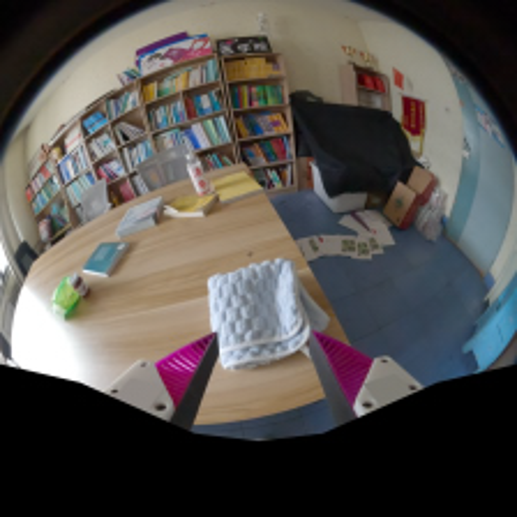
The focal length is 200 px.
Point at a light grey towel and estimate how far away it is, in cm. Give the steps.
Position in the image: (261, 312)
Opposite edges: (213, 328), (310, 298)
Size in pixels = √((310 - 213)² + (328 - 298)²) = 102 px
Actual size ≈ 19.3 cm
Depth = focal length × actual size / size in pixels = 200 × 19.3 / 102 = 37.8 cm
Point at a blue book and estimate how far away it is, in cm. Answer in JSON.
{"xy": [102, 261], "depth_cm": 62.7}
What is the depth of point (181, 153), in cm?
144.5
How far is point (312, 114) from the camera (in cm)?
157.2
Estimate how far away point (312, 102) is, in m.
1.572
